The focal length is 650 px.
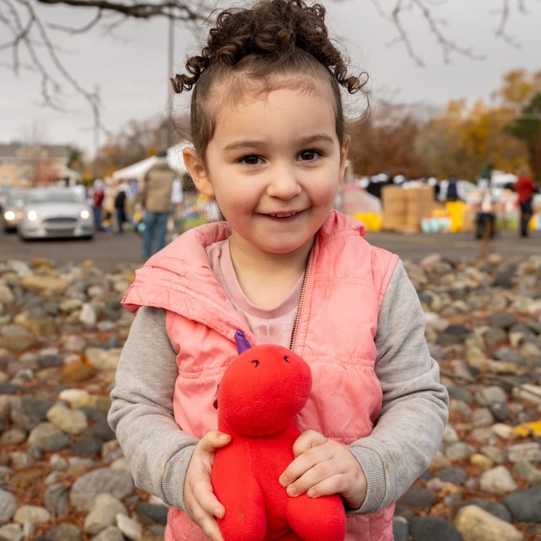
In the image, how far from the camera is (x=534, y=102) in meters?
44.2

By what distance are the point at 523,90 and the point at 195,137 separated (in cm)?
5275

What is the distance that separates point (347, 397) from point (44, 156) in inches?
2881

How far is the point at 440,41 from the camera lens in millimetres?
4816

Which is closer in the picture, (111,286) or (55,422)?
(55,422)

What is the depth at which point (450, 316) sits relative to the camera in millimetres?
5250

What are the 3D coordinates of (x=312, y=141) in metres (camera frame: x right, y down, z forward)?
(0.09, -0.26, 1.34)

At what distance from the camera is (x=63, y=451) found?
293cm

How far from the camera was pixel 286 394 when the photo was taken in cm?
112

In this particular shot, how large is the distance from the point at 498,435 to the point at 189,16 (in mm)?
3884

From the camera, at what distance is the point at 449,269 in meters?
7.96

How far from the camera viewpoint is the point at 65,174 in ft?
250

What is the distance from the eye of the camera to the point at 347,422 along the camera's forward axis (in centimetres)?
135

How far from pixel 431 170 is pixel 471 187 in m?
14.6

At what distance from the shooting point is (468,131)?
1813 inches

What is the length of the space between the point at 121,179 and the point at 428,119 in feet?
117

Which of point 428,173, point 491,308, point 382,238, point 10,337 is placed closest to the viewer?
point 10,337

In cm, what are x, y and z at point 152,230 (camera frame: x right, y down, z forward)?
(-175, -59, 972)

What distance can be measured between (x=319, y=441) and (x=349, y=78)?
862 millimetres

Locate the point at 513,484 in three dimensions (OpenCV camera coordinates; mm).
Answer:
(970, 856, 2613)

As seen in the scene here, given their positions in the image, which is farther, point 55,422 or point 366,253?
point 55,422

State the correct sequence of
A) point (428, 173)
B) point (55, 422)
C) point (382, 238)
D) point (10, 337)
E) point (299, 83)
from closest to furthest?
point (299, 83), point (55, 422), point (10, 337), point (382, 238), point (428, 173)

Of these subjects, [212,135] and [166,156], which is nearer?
[212,135]
